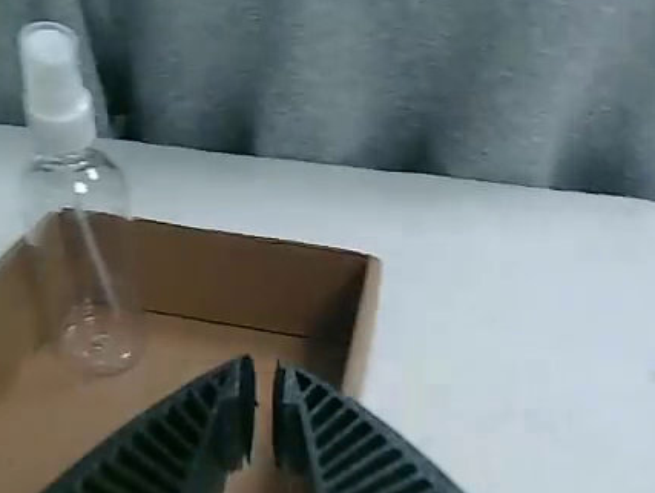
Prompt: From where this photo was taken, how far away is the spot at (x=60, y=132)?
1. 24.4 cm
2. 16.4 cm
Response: 1. 24.4 cm

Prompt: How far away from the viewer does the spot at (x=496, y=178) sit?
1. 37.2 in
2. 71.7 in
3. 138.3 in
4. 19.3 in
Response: 4. 19.3 in

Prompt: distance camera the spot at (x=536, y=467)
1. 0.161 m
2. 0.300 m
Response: 2. 0.300 m

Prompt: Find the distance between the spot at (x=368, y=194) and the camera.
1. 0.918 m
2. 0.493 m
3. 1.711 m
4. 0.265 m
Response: 2. 0.493 m

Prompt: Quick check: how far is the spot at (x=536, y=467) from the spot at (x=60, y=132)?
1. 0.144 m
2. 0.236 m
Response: 2. 0.236 m

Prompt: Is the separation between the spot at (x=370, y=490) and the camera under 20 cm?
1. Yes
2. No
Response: 1. Yes

